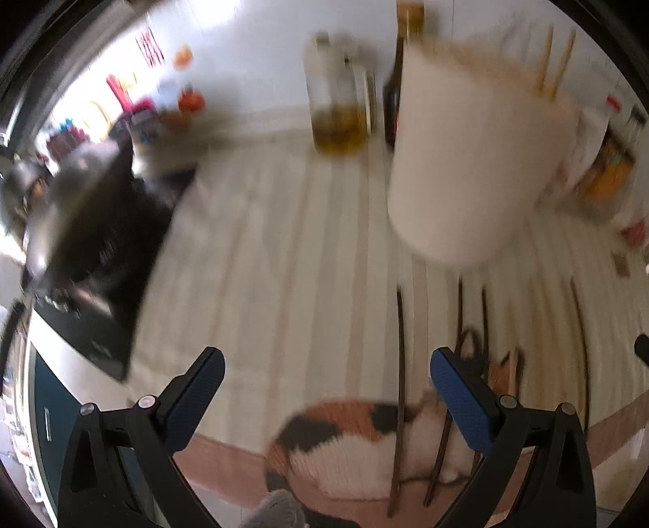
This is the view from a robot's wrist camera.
Is the cream cylindrical plastic utensil holder near <479, 163> in front of the surface at <268, 132>, as seen from the camera?

Yep

Depth to the surface at <472, 399>, please.

6.5 centimeters

Tell me how far it is between the cream cylindrical plastic utensil holder near <479, 163> and the surface at <266, 138>.

37.2 centimeters

Check if the surface at <177, 257> is closer to camera than the surface at <161, 329>.

Nope

Camera distance of the surface at <340, 190>?

31.0 centimeters

